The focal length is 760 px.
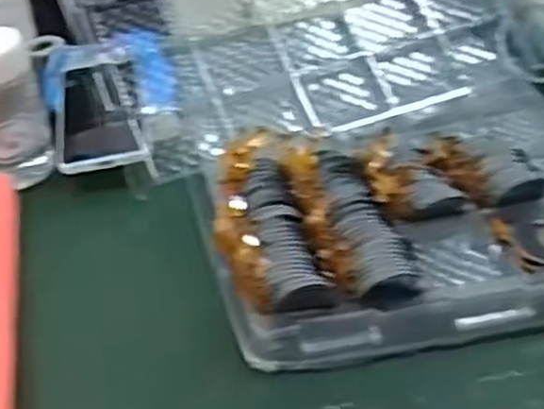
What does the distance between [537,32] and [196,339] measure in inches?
17.89

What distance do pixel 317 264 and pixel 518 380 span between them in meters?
0.133

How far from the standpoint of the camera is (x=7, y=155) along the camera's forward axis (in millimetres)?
617

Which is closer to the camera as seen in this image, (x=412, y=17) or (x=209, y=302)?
(x=209, y=302)

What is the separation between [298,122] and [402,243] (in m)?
0.156

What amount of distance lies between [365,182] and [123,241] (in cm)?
19.9

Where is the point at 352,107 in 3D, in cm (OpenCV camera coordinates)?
(6.6, -8.1, 64.0)

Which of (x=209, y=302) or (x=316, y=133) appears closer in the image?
(x=209, y=302)

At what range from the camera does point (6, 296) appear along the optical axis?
0.502 metres

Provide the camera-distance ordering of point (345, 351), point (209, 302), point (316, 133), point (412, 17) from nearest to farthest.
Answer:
point (345, 351) < point (209, 302) < point (316, 133) < point (412, 17)

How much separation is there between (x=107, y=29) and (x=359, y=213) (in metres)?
0.272

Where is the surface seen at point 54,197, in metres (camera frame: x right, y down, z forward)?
(-0.188, -0.005, 0.635)

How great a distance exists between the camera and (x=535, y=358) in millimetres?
488

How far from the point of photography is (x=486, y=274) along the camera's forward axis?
0.531m

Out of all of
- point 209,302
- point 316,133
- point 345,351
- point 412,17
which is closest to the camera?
point 345,351

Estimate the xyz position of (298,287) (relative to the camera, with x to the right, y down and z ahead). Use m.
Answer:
(0.015, 0.050, 0.469)

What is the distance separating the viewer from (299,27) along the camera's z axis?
2.177ft

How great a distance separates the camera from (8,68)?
23.41 inches

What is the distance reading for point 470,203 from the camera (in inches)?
21.76

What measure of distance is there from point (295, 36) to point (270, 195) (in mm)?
187

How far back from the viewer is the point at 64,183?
641mm

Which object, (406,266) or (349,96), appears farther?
(349,96)

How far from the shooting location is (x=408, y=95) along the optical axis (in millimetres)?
671
